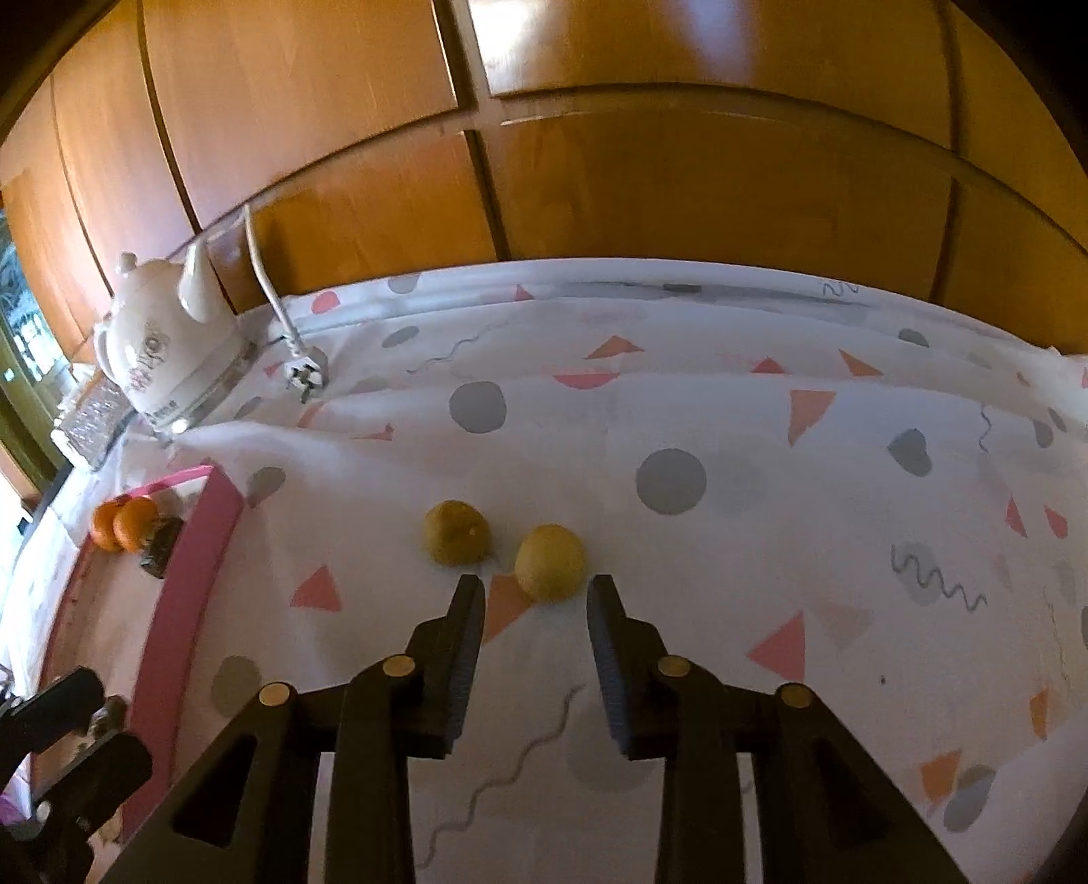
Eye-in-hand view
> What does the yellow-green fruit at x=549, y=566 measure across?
2.5 cm
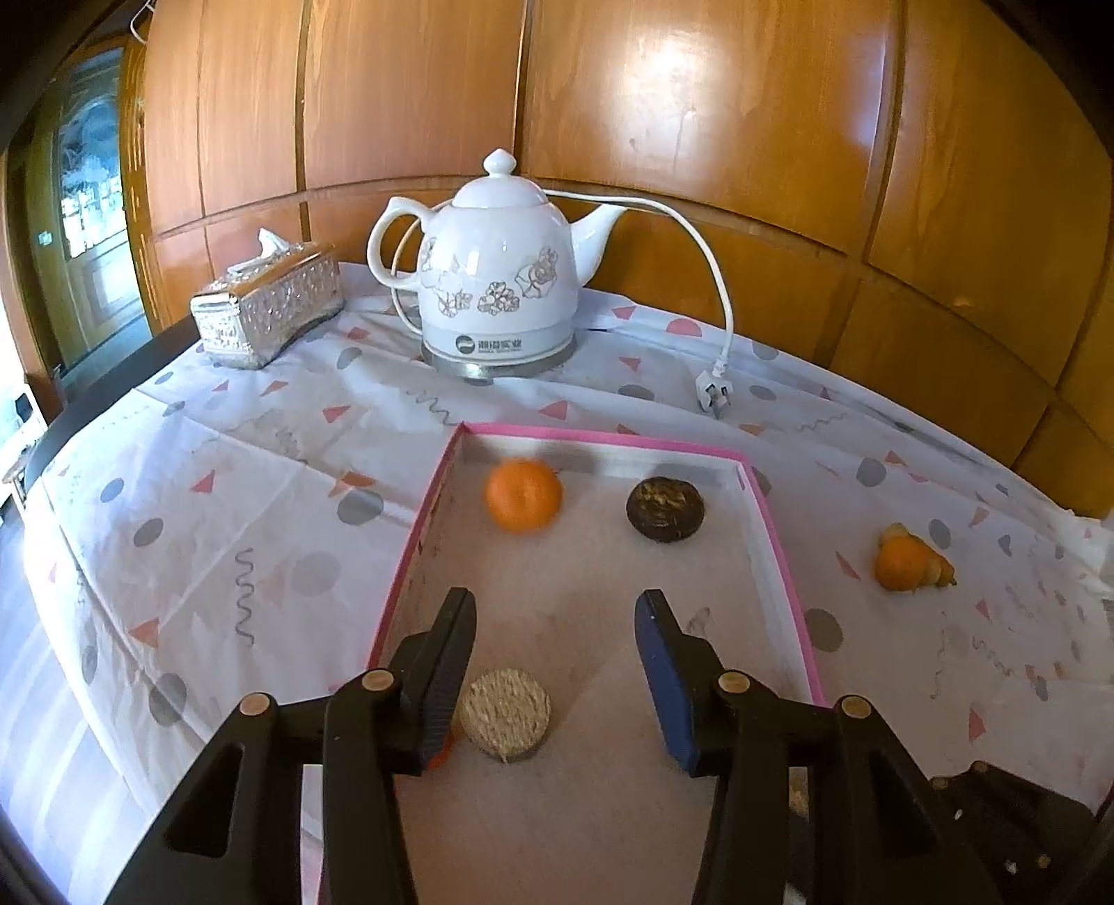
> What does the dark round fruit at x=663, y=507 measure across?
4.5 cm
